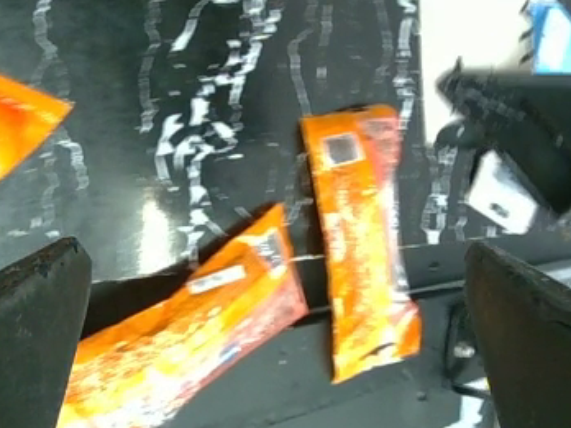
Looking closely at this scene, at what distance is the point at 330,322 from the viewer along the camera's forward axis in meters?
0.43

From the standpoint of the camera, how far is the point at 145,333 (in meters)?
0.32

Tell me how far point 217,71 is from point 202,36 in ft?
0.07

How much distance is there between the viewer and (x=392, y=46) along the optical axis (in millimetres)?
428

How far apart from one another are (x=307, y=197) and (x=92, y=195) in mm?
142

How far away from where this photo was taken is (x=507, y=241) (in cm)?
58.1

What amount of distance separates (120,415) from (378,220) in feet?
0.62

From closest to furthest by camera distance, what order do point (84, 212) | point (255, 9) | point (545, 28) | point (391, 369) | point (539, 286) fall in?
point (539, 286) < point (84, 212) < point (255, 9) < point (391, 369) < point (545, 28)

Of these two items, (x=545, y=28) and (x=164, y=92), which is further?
(x=545, y=28)

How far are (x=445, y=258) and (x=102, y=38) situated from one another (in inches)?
13.13

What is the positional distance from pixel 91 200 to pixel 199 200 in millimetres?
62

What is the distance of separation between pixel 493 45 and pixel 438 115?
4.5 centimetres

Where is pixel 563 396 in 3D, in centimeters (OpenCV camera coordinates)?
(4.3, 2.8, 10.1)

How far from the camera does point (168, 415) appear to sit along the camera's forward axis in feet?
1.10

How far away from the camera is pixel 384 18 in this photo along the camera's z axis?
41.9 centimetres

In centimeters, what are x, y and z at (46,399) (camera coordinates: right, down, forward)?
(-4.5, 3.5, 12.3)

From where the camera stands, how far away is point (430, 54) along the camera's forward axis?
290 millimetres

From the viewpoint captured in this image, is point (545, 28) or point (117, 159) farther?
point (545, 28)

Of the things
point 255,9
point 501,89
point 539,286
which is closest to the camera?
point 539,286

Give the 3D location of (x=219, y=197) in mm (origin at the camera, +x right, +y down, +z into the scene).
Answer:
(-37, -10, 356)

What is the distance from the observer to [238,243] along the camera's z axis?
35.9cm

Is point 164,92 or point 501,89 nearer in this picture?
point 501,89

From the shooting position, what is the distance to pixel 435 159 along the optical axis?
18.95 inches
